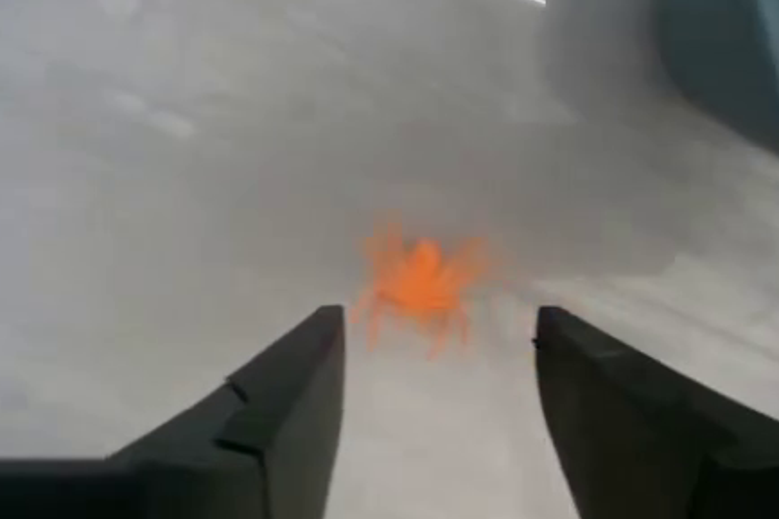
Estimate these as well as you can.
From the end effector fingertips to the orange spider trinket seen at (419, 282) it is 30 mm.
